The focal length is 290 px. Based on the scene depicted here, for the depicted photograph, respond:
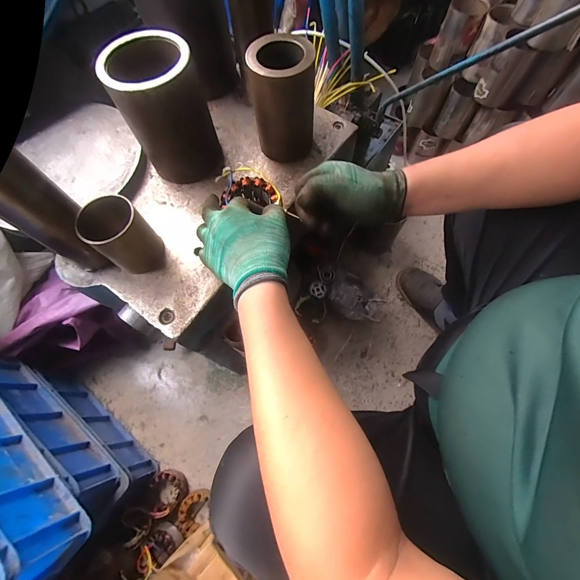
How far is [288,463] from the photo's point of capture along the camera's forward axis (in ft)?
0.719

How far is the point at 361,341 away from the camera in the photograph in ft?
2.620

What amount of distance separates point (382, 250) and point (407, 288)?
15.0cm

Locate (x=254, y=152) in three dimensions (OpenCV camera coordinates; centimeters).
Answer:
(-6.0, -23.0, 48.2)

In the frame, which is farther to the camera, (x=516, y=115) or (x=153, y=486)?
(x=516, y=115)

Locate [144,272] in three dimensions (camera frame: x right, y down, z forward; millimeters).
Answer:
(-206, -25, 409)

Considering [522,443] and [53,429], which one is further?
[53,429]

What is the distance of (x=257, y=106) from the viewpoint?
0.411 meters

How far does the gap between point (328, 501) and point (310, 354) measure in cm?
11.4

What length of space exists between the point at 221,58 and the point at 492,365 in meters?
0.611

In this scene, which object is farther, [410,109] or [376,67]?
[410,109]

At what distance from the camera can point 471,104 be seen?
2.625 feet

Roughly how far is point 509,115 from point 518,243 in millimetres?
547

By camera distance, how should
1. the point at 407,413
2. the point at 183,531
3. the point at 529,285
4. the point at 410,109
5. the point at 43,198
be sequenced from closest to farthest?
the point at 43,198 < the point at 529,285 < the point at 407,413 < the point at 183,531 < the point at 410,109

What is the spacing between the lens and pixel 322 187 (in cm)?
34.1

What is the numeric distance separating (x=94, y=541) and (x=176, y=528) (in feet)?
0.501

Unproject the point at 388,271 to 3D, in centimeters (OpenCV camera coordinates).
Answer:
(30.1, -5.5, 87.8)

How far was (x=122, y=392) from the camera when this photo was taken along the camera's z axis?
772 mm

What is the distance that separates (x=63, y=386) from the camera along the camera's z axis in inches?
29.29

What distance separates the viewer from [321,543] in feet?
0.638

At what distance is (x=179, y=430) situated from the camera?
2.418 feet

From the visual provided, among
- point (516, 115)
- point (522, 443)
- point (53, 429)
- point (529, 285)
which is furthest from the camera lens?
point (516, 115)

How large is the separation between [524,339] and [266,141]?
42.5 cm
